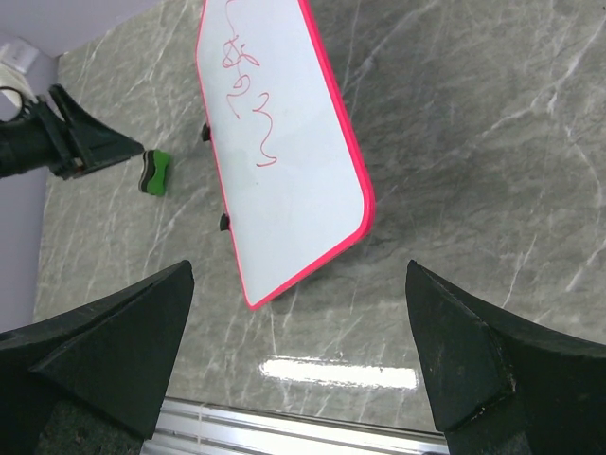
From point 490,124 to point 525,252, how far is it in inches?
5.49

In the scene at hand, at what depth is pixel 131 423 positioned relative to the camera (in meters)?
0.100

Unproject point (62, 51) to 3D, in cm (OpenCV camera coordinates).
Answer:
(-57.1, -40.1, 84.8)

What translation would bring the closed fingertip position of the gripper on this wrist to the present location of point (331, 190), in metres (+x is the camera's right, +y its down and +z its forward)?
(0.021, -0.044, 0.118)

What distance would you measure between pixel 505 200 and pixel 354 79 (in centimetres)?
23.9

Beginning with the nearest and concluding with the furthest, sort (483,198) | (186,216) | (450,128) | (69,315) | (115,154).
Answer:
(69,315), (483,198), (450,128), (115,154), (186,216)

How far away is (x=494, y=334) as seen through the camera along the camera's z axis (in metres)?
0.078

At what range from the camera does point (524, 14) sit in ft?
1.296

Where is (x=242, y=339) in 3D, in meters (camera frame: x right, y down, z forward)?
(-0.091, 0.154, 0.501)

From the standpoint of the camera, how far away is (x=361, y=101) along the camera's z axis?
470 mm

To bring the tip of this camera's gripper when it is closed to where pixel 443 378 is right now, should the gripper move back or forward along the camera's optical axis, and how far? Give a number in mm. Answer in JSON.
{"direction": "back", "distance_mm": 44}

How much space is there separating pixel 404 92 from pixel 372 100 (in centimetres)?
4.0

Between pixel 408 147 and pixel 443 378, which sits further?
pixel 408 147

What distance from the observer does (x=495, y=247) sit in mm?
374

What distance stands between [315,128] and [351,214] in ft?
0.251

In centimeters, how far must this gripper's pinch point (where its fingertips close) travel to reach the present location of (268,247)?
24.2

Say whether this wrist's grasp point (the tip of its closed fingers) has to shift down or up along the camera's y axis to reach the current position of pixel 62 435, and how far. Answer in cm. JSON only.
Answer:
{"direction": "down", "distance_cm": 2.4}

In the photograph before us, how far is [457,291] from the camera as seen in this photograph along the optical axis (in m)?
0.111

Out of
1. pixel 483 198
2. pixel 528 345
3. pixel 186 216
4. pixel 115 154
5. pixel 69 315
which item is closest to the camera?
pixel 528 345

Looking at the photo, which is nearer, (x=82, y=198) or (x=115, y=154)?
(x=115, y=154)

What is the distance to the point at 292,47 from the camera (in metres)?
0.299

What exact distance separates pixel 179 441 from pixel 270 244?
354mm

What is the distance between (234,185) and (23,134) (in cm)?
23.9

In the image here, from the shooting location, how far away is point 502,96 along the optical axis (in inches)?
15.46

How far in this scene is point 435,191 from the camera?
0.411 meters

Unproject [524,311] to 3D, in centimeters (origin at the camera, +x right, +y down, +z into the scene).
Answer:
(20.6, 8.2, 35.5)

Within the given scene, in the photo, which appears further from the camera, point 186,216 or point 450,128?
point 186,216
